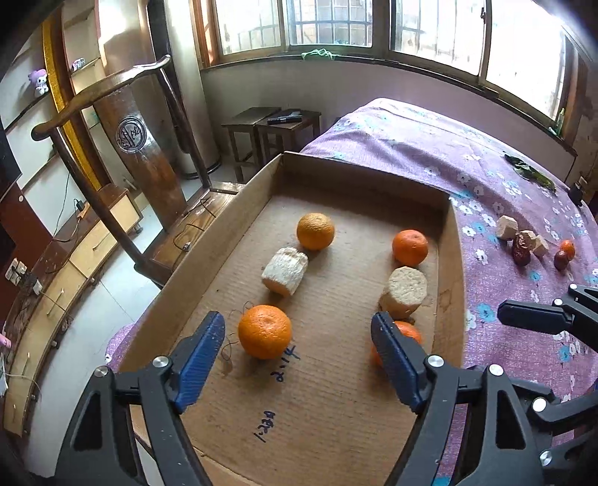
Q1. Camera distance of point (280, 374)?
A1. ~0.140 m.

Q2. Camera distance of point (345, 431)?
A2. ~0.114 m.

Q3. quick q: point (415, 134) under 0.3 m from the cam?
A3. No.

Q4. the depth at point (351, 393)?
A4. ~0.130 m.

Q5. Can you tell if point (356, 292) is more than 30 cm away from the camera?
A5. No.

